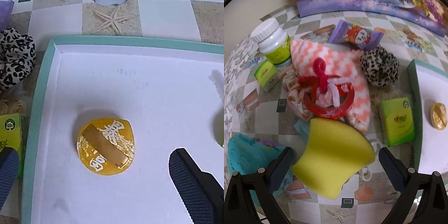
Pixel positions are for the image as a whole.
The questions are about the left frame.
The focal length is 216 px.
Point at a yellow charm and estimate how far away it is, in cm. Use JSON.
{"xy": [106, 146], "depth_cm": 17.4}
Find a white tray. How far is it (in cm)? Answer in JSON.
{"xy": [36, 124], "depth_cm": 18.7}
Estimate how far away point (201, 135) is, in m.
0.182
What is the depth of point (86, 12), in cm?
24.0
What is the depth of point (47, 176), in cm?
19.2
